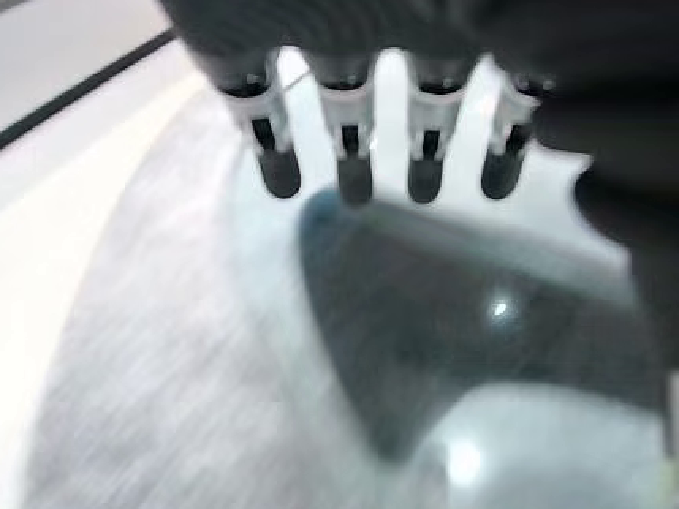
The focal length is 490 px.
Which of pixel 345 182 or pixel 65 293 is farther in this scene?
pixel 65 293

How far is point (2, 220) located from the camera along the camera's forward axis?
0.955 m

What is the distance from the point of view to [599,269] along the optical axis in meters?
0.250

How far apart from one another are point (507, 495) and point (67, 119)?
1185mm

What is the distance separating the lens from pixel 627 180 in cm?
7.0

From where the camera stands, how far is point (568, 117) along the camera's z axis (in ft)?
0.228

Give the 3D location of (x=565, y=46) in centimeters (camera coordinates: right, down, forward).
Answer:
(2.6, -2.3, 5.6)

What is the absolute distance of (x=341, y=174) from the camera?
0.136 meters

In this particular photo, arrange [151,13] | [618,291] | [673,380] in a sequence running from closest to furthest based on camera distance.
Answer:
[673,380]
[618,291]
[151,13]

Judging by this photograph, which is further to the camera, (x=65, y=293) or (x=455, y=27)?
(x=65, y=293)

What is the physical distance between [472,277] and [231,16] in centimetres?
22.6

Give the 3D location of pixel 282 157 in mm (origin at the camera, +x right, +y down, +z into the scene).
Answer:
(-14, -23, 126)

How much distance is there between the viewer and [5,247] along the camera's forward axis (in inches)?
35.44

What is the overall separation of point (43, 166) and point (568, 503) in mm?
1107

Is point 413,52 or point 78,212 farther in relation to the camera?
point 78,212

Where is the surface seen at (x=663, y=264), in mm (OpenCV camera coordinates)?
(51, 2, 74)

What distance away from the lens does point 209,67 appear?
0.307ft

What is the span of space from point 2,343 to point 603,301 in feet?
2.634

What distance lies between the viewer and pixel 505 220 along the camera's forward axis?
283 mm

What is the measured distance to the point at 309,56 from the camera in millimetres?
87

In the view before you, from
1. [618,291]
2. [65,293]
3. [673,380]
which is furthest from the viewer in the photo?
[65,293]

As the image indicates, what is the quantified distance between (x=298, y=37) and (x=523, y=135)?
5.8 centimetres

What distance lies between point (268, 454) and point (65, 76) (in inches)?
40.04
